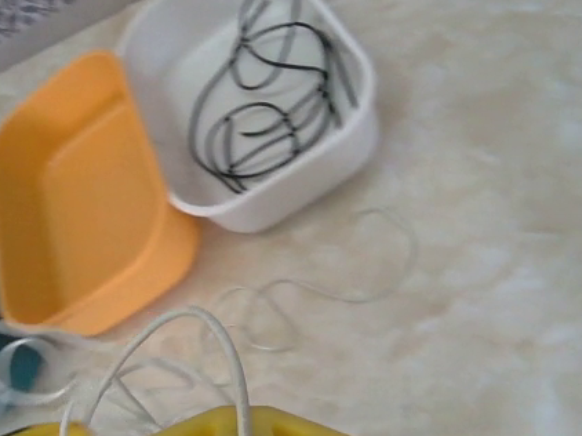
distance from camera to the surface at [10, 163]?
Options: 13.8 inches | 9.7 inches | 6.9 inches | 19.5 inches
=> 19.5 inches
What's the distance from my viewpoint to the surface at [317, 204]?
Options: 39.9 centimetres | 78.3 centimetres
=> 39.9 centimetres
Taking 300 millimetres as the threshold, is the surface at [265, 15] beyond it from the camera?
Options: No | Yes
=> Yes
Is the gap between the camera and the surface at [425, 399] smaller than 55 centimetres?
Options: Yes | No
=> Yes
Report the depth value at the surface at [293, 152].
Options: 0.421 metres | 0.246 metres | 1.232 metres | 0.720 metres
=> 0.421 metres
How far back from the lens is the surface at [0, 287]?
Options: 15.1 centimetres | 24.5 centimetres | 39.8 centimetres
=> 39.8 centimetres
